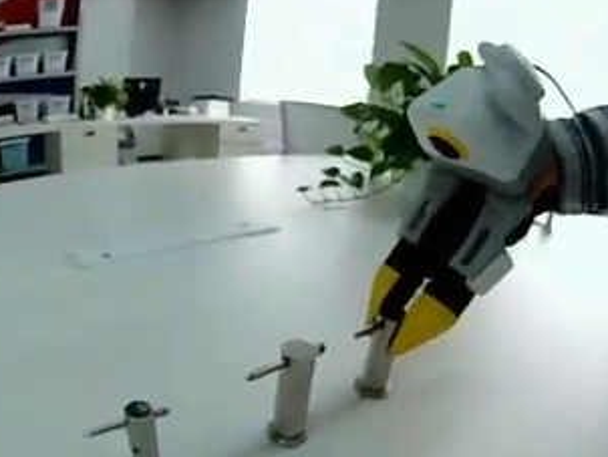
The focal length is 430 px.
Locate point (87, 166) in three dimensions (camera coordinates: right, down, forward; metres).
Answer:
(-1.430, -0.472, 2.601)

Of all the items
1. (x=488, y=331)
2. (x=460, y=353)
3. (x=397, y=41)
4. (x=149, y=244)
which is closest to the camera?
(x=460, y=353)

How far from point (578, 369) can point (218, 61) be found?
199.79 inches

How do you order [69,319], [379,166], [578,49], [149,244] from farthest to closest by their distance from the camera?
[578,49] > [379,166] > [149,244] > [69,319]

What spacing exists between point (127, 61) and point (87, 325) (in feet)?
18.387

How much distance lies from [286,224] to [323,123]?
1256 millimetres

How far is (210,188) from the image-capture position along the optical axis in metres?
0.865

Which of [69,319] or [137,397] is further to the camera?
[69,319]

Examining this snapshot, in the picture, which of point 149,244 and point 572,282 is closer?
point 149,244

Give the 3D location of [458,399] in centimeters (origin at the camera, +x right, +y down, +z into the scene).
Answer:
(12.2, 12.6, 29.5)

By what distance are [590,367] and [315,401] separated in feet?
1.038

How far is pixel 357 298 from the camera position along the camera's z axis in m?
0.443

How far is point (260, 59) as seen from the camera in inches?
167.15

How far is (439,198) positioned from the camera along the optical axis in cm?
28.2

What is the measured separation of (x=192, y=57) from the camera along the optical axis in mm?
5181

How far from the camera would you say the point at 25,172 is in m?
3.956

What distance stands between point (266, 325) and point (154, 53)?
577.3 centimetres

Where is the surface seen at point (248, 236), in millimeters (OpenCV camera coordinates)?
(-76, 11, 589)

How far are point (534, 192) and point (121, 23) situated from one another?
5.863m

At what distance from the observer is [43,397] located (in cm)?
23.1

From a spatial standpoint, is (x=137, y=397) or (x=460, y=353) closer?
(x=137, y=397)

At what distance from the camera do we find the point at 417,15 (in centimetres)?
266.6

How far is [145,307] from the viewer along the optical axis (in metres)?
0.368
